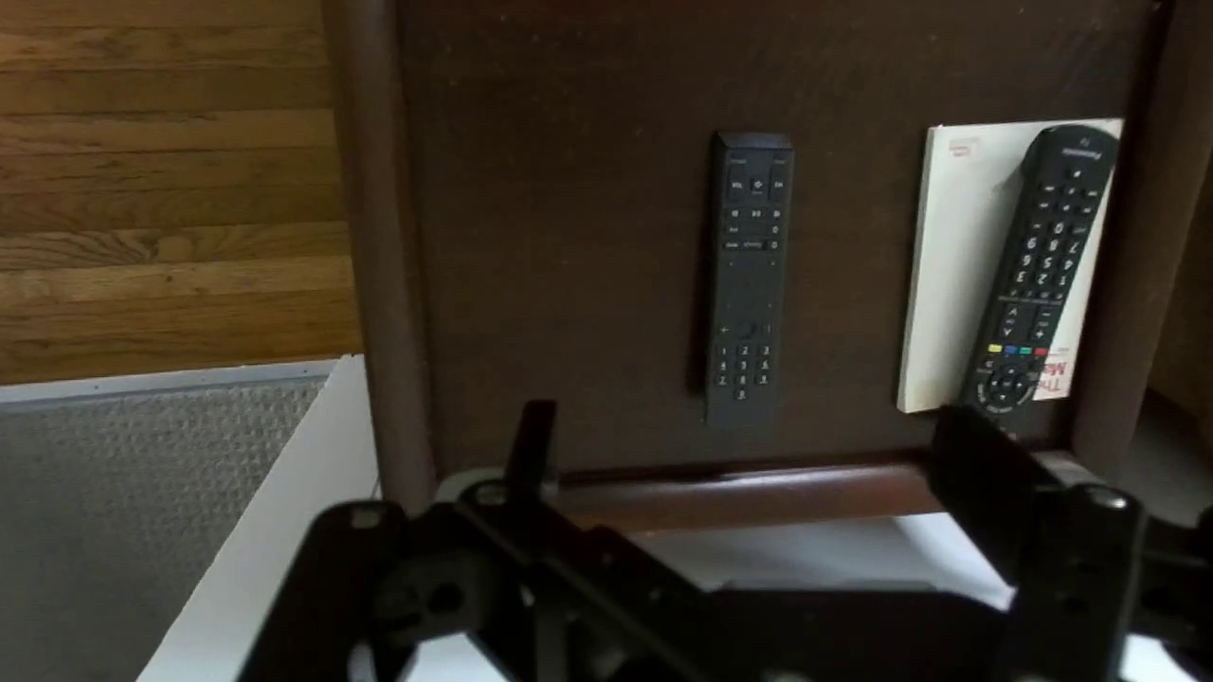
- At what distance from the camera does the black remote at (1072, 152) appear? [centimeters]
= 39.9
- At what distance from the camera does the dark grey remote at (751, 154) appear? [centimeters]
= 38.8
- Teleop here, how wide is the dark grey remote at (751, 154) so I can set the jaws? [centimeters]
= 4.2
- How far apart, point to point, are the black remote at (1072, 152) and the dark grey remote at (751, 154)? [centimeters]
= 18.6
